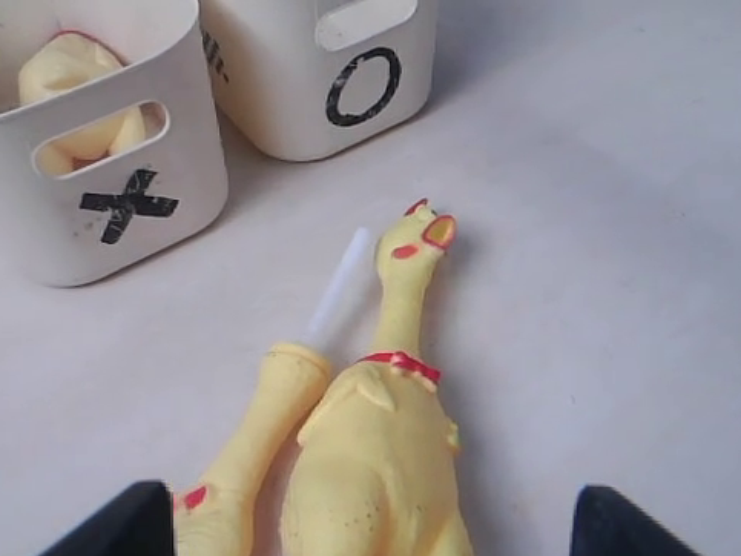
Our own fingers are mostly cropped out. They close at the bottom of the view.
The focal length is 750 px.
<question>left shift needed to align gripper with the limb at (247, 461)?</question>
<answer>Yes</answer>
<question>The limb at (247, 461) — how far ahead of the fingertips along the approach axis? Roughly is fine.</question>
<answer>10 in</answer>
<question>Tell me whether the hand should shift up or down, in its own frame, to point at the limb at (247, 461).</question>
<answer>Down</answer>
